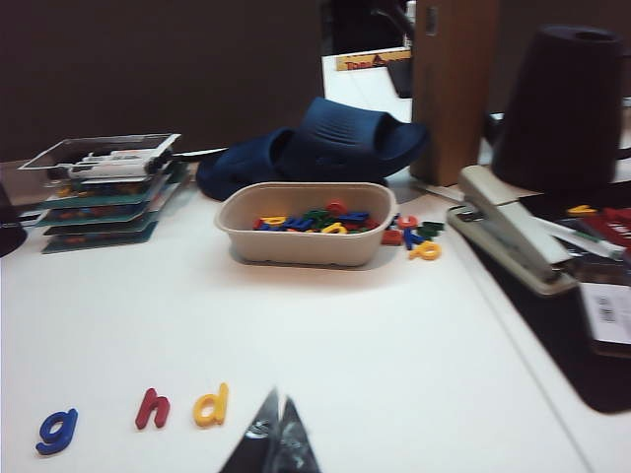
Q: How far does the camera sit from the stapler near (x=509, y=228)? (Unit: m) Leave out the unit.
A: 0.420
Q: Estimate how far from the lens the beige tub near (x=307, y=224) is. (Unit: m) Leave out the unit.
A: 0.508
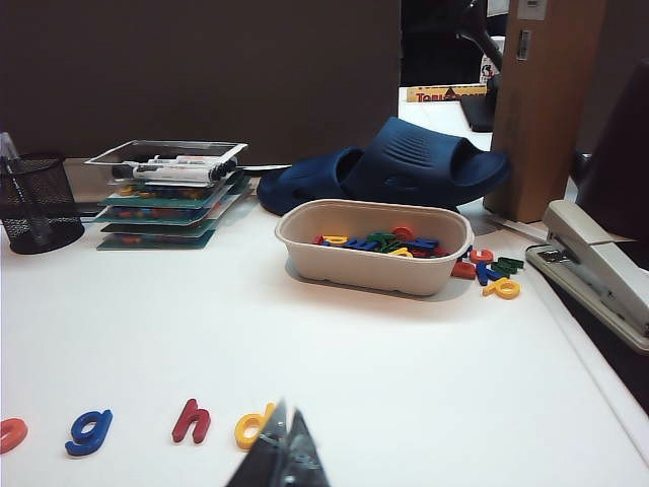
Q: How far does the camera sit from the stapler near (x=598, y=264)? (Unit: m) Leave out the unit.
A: 0.387
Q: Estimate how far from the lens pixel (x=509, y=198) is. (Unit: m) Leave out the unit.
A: 0.548
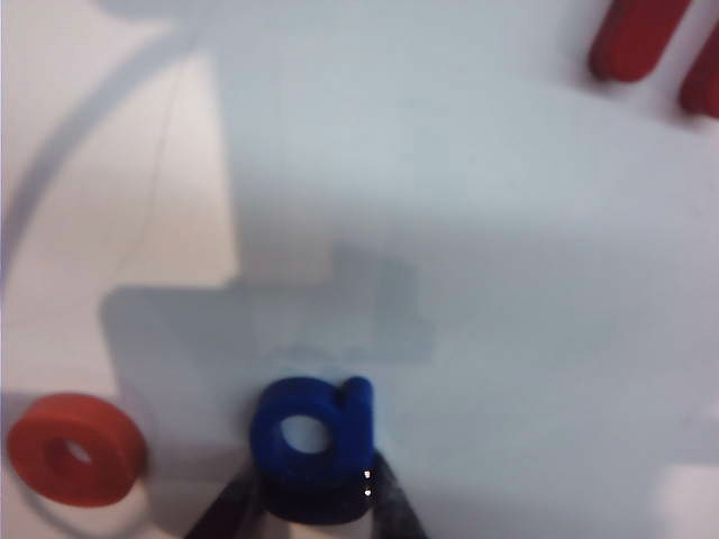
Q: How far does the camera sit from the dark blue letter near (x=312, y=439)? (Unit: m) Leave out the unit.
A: 0.089
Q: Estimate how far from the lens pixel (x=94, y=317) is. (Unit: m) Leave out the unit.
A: 0.081
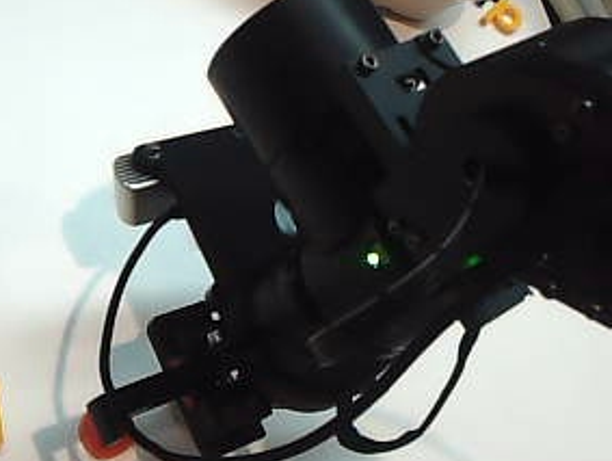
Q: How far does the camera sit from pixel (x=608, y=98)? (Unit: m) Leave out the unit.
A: 0.221
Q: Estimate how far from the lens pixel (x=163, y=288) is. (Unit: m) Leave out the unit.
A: 0.487
